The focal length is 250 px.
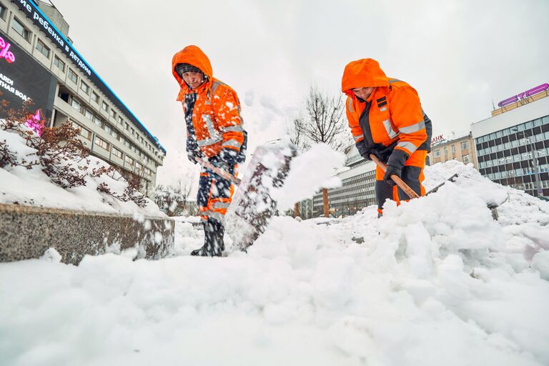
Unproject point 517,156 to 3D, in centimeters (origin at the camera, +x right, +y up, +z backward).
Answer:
(4025, 443, -4166)

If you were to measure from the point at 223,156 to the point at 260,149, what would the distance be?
18.2 inches

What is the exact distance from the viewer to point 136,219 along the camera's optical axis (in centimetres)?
224

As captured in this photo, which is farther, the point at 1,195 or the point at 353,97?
the point at 353,97

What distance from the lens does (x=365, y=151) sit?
318cm

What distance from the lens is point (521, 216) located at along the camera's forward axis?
19.1 feet

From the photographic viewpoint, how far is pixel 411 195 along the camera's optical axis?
7.30 ft

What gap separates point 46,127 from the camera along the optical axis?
2135 mm

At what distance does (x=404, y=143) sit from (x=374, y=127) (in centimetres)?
39

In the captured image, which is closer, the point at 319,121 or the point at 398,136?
the point at 398,136

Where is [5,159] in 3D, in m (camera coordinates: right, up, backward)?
(-1.63, 0.14, -1.52)

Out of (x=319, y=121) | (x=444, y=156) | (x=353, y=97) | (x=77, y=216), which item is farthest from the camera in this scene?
(x=444, y=156)

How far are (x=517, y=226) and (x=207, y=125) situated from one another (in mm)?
3057

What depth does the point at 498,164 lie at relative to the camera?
143ft

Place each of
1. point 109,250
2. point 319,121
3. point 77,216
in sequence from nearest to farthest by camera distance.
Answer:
point 77,216 → point 109,250 → point 319,121

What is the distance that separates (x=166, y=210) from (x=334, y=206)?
65.9 metres

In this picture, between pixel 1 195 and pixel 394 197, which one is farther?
pixel 394 197

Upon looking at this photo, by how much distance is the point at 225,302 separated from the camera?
1086 mm

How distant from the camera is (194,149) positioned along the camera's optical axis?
115 inches

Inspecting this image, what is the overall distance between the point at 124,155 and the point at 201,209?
4523 cm

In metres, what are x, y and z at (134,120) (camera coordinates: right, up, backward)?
(-23.87, 10.68, -43.03)

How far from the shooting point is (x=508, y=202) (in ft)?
24.1

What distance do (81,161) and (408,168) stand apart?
3308mm
